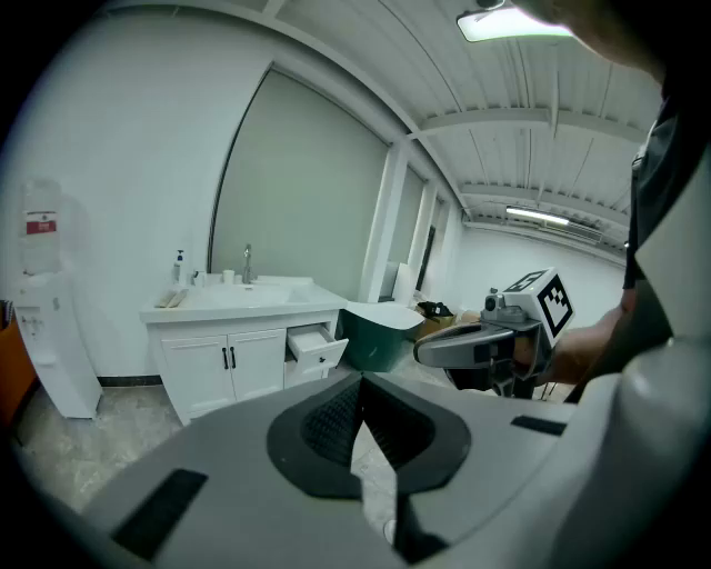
Behind pixel (336, 201), at a greater camera distance, sits pixel (456, 288), by 8 feet.
The direct distance between pixel (493, 262) and pixel (216, 178) works out to 17 feet.
Looking through the camera, pixel (469, 197) is about 10 feet away.
The depth of pixel (248, 223) is 3 feet.
